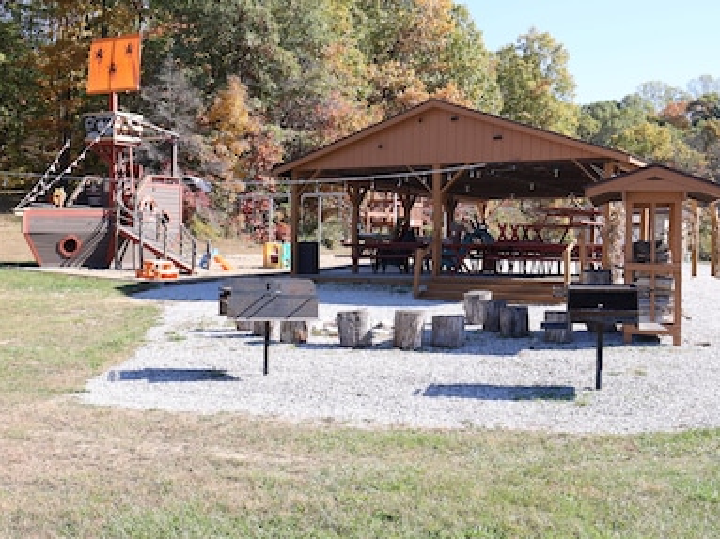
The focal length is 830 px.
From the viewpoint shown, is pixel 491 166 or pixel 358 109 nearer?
pixel 491 166

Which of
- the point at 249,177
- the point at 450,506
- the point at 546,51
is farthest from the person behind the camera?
the point at 546,51

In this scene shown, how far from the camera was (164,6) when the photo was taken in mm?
33793

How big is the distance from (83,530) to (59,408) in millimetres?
3126

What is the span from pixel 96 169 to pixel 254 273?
15.0 m

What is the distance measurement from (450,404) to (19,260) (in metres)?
18.6

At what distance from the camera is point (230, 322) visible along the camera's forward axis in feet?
41.9

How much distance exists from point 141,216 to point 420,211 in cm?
1862

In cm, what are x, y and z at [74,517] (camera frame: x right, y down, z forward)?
(-152, 132, 425)

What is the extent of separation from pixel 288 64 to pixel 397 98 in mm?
8350

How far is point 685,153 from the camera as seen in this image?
53190mm

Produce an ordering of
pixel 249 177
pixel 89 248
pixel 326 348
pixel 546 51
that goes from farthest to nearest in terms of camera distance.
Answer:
pixel 546 51 → pixel 249 177 → pixel 89 248 → pixel 326 348

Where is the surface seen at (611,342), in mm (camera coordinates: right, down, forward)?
(3340, 983, 11408)

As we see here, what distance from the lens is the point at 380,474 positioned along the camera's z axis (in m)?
5.14

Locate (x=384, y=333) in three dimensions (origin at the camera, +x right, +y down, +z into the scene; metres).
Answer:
(0.33, 0.90, 11.75)

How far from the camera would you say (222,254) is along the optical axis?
30.3m

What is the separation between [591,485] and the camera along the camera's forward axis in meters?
5.00

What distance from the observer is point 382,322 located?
1269 centimetres

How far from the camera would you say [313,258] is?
1955cm

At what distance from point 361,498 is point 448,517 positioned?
0.53 m

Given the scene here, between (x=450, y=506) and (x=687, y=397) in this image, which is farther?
(x=687, y=397)

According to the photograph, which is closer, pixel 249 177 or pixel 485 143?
pixel 485 143

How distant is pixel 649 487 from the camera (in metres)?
4.98
